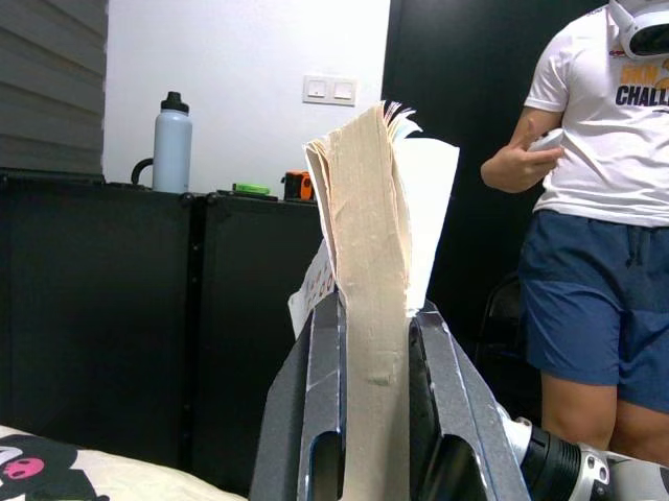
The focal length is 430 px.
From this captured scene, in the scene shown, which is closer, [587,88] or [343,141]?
[343,141]

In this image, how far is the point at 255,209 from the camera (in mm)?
863

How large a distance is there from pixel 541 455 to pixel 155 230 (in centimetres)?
78.9

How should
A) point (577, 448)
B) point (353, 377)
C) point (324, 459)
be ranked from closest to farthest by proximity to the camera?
1. point (324, 459)
2. point (353, 377)
3. point (577, 448)

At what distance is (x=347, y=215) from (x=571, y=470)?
33.2cm

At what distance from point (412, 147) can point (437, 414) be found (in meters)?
0.08

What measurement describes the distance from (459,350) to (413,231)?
0.04 m

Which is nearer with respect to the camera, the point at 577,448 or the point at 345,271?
the point at 345,271

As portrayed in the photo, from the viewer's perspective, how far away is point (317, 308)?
0.10m

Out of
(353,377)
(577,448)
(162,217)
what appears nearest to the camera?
(353,377)

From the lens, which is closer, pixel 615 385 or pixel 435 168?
pixel 435 168

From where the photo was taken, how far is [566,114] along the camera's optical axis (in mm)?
995

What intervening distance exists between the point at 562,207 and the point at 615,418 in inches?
18.53

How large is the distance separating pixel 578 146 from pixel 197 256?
2.894 ft

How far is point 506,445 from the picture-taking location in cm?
6.6

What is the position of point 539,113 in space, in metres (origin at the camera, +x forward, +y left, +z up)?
(1.019, -0.492, 0.329)

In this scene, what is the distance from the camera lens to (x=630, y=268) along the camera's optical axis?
2.903ft

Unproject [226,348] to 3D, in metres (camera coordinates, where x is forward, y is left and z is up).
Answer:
(0.907, 0.235, -0.212)

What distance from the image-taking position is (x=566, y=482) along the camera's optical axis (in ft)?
1.05

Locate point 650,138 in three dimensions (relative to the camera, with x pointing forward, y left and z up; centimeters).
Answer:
(89.0, -66.6, 23.5)

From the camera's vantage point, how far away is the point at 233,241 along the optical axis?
878 millimetres

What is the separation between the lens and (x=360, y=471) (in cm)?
9.4

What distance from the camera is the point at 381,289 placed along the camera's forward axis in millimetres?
98
